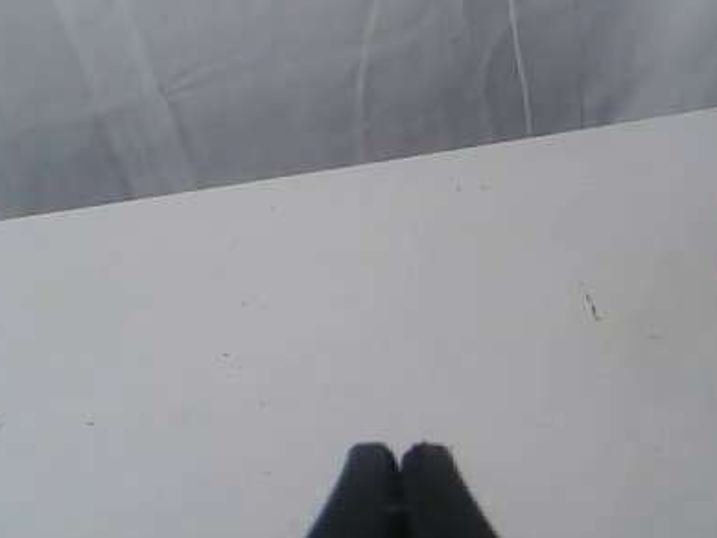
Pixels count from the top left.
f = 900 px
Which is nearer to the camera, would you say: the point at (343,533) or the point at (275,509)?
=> That's the point at (343,533).
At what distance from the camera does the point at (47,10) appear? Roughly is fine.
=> Close to 72 cm.
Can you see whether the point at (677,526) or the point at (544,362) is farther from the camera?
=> The point at (544,362) is farther.
